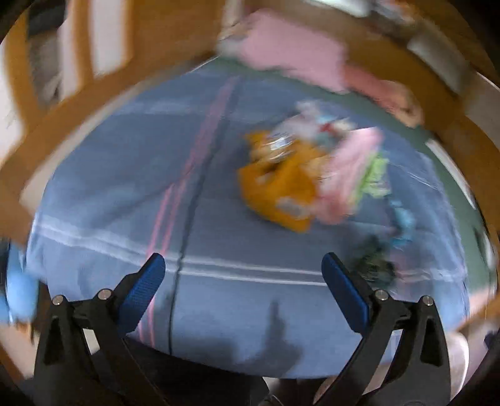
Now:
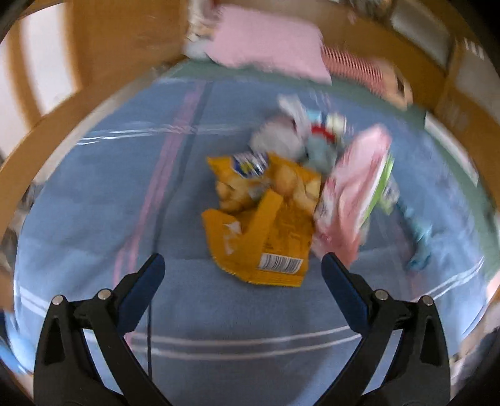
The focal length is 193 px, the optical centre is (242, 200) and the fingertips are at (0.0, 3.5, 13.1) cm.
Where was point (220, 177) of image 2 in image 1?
[252, 147]
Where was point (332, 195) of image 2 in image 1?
[328, 171]
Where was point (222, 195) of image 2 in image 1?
[253, 160]
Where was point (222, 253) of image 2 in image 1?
[251, 195]
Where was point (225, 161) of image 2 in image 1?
[257, 137]
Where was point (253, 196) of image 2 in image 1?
[276, 163]
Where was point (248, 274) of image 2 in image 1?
[267, 212]
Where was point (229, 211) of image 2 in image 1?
[256, 171]
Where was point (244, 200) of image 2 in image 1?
[268, 165]
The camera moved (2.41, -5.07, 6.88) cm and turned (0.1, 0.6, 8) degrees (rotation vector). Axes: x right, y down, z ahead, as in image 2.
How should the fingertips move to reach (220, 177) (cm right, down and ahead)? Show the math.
Same point in image 1: (252, 147)
Lens distortion: too large to triangulate
Estimated depth ≈ 17.1 cm
Right of the camera = (x - centre x) × depth / focal length = (220 - 242) × 17.1 / 193 = -1.9 cm
Down from the camera = (y - centre y) × depth / focal length = (177 - 200) × 17.1 / 193 = -2.0 cm
From the fingertips = (right, down, depth) - fingertips = (-1.9, -2.0, 17.1) - (0.0, 3.5, 13.1) = (-1.9, -5.5, 4.0) cm
Is that point where the fingertips would close? no
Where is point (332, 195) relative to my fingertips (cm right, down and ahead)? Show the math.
Same point in image 1: (328, 171)
Lens distortion: too large to triangulate
Estimated depth ≈ 16.0 cm
Right of the camera ≈ 8.2 cm
Down from the camera ≈ -0.5 cm
From the fingertips = (right, down, depth) - fingertips = (8.2, -0.5, 16.0) - (0.0, 3.5, 13.1) = (8.2, -4.0, 2.9) cm
Is that point where the fingertips would close? no
